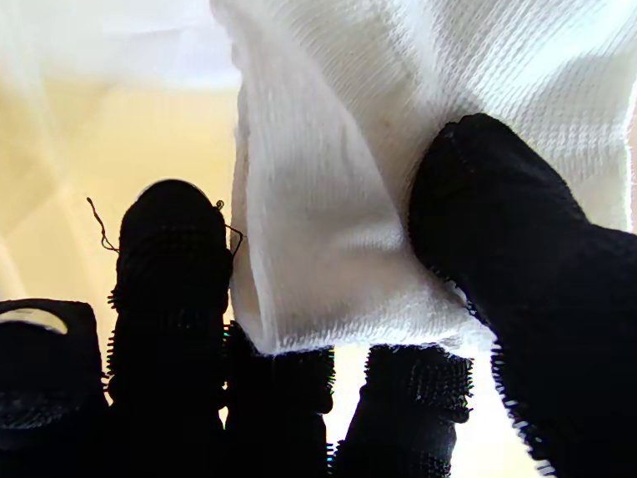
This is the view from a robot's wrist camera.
1. Estimate the true distance between the white sock @ 397,87 and point 357,247. (in m) Roughly is fine.
0.03
2. Kindly provide the distance between point 383,26 and point 168,8. (in m) Roughly is fine.
0.33
3. what is distance of the white sock @ 397,87 to the camera
(in m) Roughly is fine.
0.09
4. So how far away from us is point 168,8 in this picture, in m? Roughly is fine.
0.36
5. Estimate depth: point 429,120. (in m) Roughly is fine.
0.10
6. Estimate the distance that separates point 577,129 and point 94,248. (in m) Roughly is fine.
0.33
